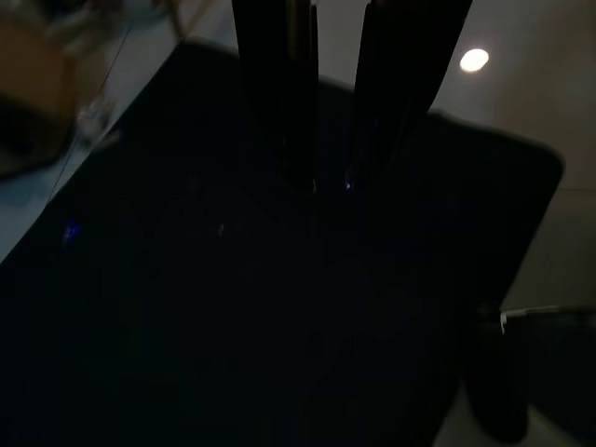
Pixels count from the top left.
Please tell me the depth of the point at [55, 195] as seen from the camera.
Answer:
The distance between the lens and the point at [55, 195] is 90.6 cm.
dist the point at [64, 112] to the point at [20, 71]?
Answer:
The estimated distance from the point at [20, 71] to the point at [64, 112] is 11.9 cm.
What's the depth of the point at [395, 426] in this frame?
Answer:
The depth of the point at [395, 426] is 51.6 cm.
